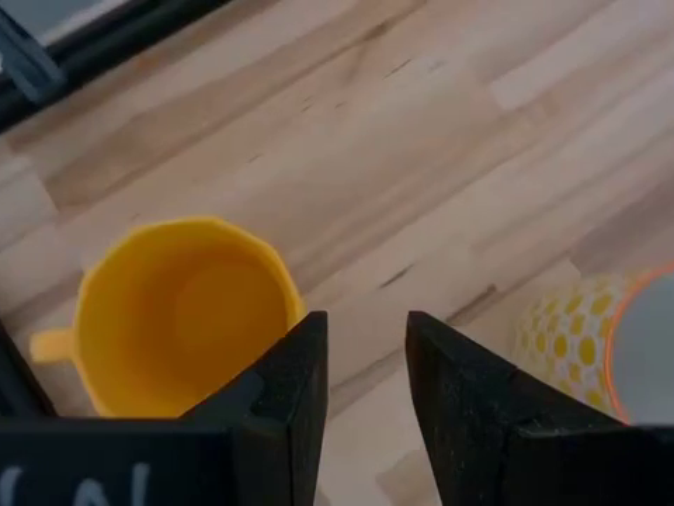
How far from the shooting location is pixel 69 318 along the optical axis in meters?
0.27

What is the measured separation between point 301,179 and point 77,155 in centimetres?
13.7

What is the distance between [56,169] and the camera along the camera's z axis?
27.4 centimetres

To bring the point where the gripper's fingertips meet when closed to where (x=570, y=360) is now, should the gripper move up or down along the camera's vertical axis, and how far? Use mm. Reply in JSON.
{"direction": "down", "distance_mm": 27}

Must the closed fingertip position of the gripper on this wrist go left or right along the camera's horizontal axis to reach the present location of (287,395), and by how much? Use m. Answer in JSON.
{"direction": "left", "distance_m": 0.016}

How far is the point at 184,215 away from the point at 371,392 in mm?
156

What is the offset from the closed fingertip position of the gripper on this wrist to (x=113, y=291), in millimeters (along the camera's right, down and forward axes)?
(-105, -4, 83)

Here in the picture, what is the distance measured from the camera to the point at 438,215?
0.940ft

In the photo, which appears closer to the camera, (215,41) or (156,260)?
(156,260)

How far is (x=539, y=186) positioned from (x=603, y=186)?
4.3cm

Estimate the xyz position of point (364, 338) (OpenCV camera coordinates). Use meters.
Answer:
(0.017, 0.052, 0.276)

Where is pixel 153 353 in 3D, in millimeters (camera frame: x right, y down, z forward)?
(-96, 53, 236)

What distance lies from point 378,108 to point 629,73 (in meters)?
0.17

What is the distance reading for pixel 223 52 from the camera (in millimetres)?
288

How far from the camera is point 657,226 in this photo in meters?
0.29

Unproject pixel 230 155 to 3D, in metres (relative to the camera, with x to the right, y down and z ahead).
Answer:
(-0.066, -0.060, 0.282)

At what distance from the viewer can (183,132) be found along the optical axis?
281mm

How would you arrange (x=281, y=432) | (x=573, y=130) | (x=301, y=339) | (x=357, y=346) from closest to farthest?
(x=281, y=432)
(x=301, y=339)
(x=357, y=346)
(x=573, y=130)

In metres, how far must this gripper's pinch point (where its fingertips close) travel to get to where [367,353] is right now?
0.17

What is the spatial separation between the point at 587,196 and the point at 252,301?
22.4 cm

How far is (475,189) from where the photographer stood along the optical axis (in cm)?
28.9

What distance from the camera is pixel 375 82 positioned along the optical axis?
0.29 metres

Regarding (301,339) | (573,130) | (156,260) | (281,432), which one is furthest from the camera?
(573,130)

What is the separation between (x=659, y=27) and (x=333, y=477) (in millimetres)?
364

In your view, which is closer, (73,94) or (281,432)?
(281,432)

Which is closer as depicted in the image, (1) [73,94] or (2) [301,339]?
(2) [301,339]

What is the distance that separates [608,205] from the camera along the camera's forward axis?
29.4 centimetres
